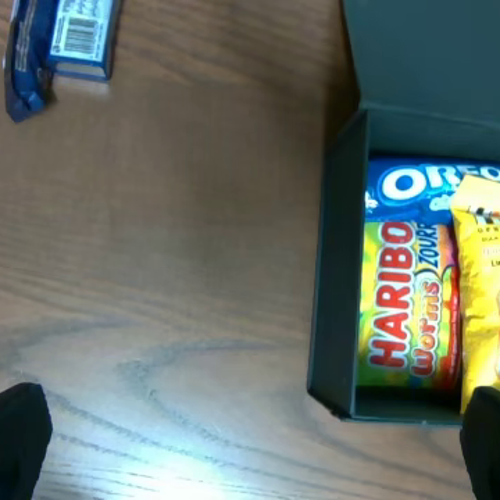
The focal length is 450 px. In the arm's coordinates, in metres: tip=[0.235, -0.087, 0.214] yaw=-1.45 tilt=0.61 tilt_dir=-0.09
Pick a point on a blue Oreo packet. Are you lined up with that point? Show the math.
Blue Oreo packet: at (410, 182)
Where the gripper would land, going straight down: (202, 342)
Error right in the image ~ 0.133 m
Error up in the image ~ 0.108 m
Image right, in the arm's axes = (cos(yaw), sin(yaw)) = (cos(-1.45), sin(-1.45)) = (0.121, -0.993)
Image up, in the arm's axes = (-sin(yaw), cos(yaw)) = (0.993, 0.121)
Move = error right * image right + error up * image up = 0.133 * (0.121, -0.993) + 0.108 * (0.993, 0.121) = (0.123, -0.119) m
New position = tip + move = (0.235, -0.087) + (0.123, -0.119) = (0.358, -0.206) m
Length of the move = sqrt(0.123**2 + (-0.119)**2) = 0.171 m
Lined up (within 0.02 m)? 0.171 >= 0.02, so no
